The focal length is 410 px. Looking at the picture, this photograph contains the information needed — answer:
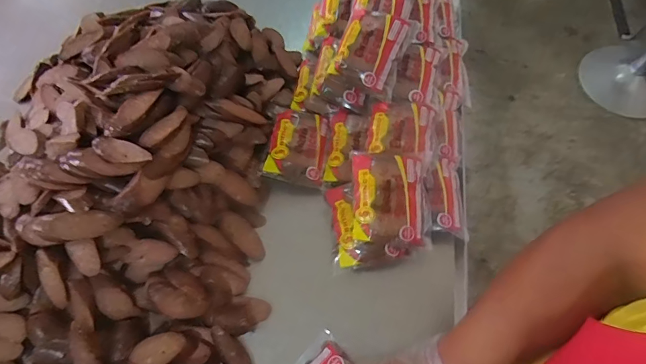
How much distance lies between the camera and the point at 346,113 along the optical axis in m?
0.687

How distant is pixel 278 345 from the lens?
592mm

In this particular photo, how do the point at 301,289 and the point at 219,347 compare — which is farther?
the point at 301,289

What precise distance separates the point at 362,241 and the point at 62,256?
1.355ft

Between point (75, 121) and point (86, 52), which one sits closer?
point (75, 121)

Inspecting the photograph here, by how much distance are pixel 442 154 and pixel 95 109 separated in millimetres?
543

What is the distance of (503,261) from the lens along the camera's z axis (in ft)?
4.505

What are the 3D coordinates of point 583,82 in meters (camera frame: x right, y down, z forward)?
(1.112, -0.426, 1.732)

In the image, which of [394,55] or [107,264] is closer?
[107,264]

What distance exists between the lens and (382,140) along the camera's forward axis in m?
0.635

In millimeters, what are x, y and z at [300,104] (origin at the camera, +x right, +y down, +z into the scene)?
(-40, -137, 718)

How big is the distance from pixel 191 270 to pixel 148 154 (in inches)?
7.14

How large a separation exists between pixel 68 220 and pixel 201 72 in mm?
278

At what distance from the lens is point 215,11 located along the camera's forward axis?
31.53 inches

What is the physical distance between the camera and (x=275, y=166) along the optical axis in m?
0.651

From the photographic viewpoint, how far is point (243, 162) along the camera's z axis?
2.161 feet

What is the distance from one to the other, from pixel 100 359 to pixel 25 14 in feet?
2.707

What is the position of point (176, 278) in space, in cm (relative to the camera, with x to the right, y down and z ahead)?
(-20.9, 13.8, 57.8)

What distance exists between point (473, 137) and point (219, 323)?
1.414 m

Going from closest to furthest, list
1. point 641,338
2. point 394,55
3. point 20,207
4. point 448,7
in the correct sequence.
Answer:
1. point 641,338
2. point 20,207
3. point 394,55
4. point 448,7

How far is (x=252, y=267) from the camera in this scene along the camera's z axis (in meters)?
0.638

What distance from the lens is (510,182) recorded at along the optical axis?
59.88 inches

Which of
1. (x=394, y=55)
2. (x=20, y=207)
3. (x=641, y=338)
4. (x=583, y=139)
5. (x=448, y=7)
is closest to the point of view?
(x=641, y=338)
